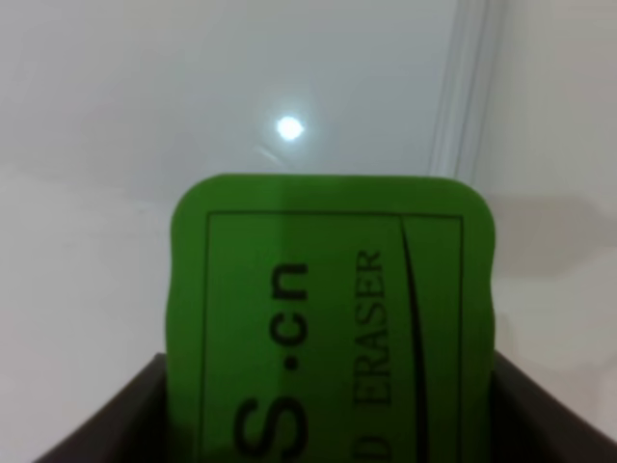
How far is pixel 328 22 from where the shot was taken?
9.63 inches

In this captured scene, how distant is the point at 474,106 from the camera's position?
244 mm

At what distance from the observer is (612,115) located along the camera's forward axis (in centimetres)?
24.5

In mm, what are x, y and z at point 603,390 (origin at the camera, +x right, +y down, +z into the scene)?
(127, 66, 251)

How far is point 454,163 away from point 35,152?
180 mm

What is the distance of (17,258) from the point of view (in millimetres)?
257

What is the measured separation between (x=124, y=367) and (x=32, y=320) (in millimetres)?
46

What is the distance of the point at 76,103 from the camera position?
251 millimetres

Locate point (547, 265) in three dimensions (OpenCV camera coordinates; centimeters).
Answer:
(10.2, 1.3, 24.8)

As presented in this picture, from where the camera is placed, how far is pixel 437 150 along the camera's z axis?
0.805ft

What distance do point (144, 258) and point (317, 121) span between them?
9.6 cm

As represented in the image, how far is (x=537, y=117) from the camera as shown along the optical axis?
0.246 metres

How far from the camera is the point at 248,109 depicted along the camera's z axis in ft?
0.815

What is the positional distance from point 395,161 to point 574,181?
0.244 feet
